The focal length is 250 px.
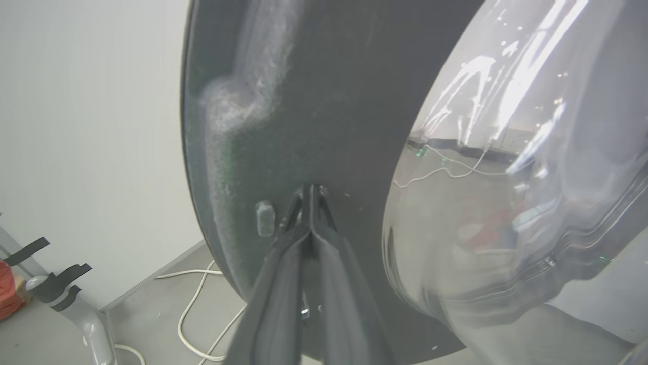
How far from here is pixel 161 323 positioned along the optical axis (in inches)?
26.43

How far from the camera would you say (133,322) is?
2.248 ft

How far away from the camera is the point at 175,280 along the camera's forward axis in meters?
0.81

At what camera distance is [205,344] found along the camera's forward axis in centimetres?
59.6

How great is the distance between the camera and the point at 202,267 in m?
0.83

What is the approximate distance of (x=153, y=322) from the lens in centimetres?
67.9

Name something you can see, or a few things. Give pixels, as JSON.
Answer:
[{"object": "bowl", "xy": [506, 193]}, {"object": "grey stand", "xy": [81, 314]}]

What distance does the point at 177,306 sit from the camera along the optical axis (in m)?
0.71
